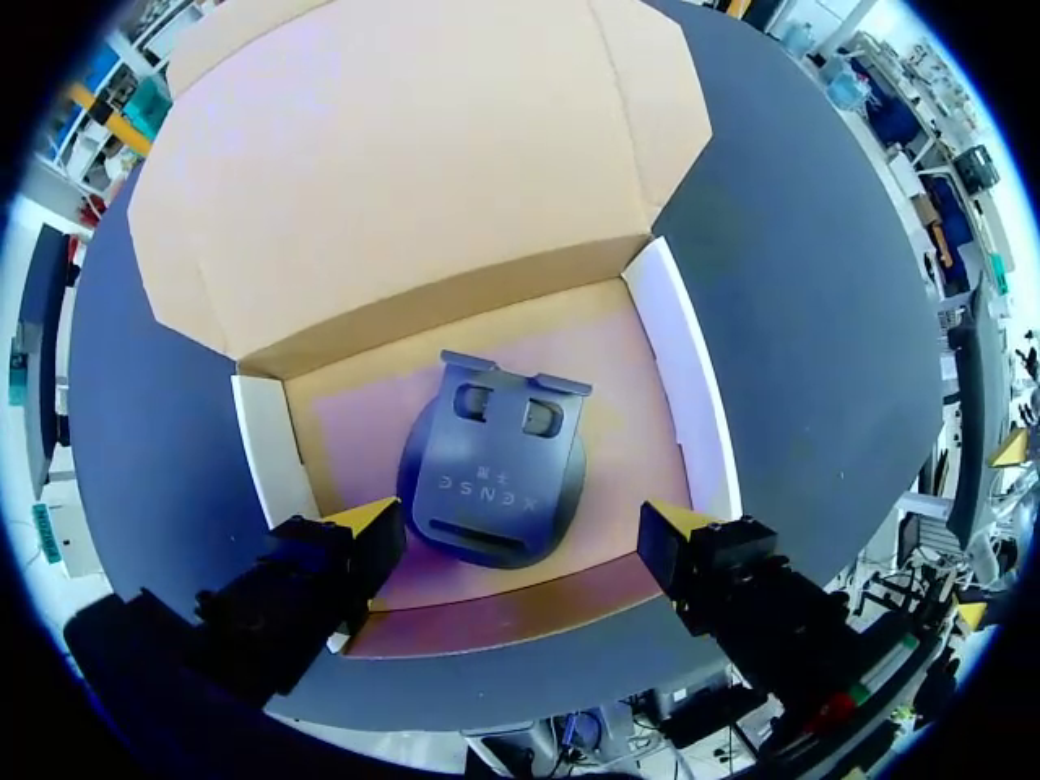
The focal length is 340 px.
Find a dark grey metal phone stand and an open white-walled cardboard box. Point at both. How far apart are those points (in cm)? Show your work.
Dark grey metal phone stand: at (491, 478), depth ≈ 13.0 cm
Open white-walled cardboard box: at (691, 392), depth ≈ 13.0 cm
Gap across the image ≈ 8.9 cm
Depth gap = 13.0 - 13.0 = 0.0 cm
Total distance = √(gap across the image² + depth gap²) = √(8.9² + 0.0²) = 8.9 cm
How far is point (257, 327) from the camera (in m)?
0.11
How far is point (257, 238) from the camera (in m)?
0.09
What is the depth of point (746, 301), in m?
0.16
